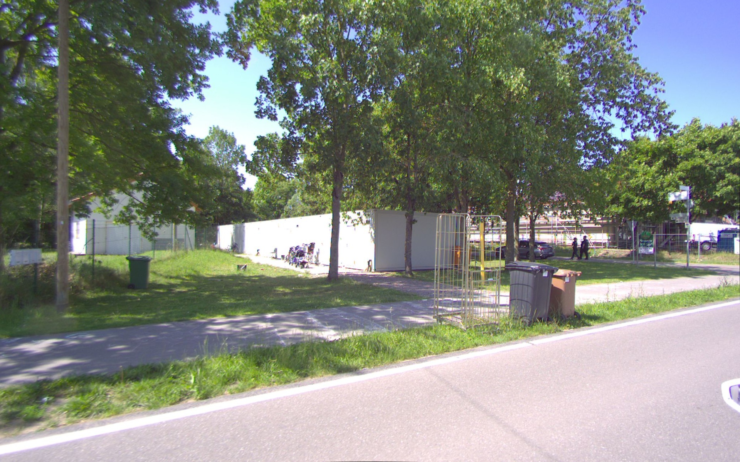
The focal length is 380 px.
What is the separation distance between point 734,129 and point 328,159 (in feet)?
98.9

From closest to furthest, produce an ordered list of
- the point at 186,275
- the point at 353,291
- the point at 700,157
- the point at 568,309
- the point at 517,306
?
1. the point at 517,306
2. the point at 568,309
3. the point at 353,291
4. the point at 186,275
5. the point at 700,157

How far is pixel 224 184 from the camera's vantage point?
55.9 m

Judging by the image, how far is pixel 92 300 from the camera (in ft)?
32.0

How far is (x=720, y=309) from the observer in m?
7.76

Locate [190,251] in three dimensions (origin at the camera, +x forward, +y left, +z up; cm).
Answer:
(2161, 1039, -96)

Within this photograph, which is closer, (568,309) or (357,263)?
(568,309)

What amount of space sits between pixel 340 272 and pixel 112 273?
26.8 ft

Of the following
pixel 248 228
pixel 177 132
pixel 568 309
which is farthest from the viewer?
pixel 248 228

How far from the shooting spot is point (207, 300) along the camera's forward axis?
27.9 ft

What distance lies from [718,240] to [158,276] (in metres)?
37.8

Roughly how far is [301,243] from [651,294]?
1960 centimetres

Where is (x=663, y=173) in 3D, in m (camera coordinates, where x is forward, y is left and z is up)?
(27.16, -20.83, 4.13)

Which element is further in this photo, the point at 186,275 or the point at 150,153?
the point at 186,275

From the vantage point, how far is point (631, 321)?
21.5ft

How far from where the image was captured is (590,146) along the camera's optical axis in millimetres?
15929

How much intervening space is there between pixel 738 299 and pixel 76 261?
18.6m

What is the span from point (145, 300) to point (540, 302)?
8.96m

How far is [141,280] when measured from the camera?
41.1 ft

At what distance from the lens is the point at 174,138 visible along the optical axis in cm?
1346

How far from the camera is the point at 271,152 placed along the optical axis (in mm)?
14430

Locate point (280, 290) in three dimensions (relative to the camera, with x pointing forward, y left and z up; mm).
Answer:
(11135, 2713, -1594)

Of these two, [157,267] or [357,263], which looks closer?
[157,267]
